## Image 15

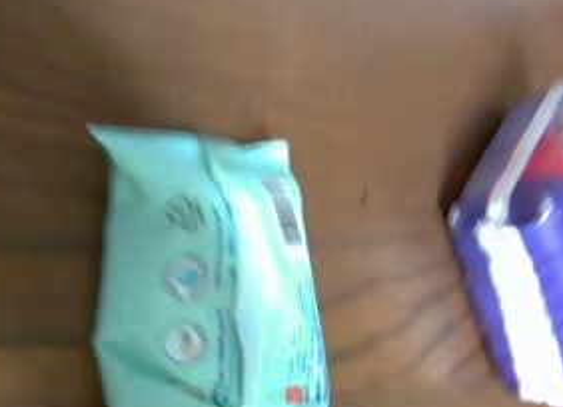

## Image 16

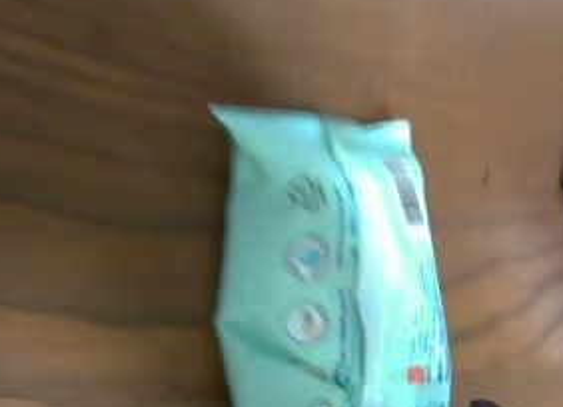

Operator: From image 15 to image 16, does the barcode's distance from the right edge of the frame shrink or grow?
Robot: shrink
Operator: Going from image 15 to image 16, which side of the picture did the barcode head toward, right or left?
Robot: right
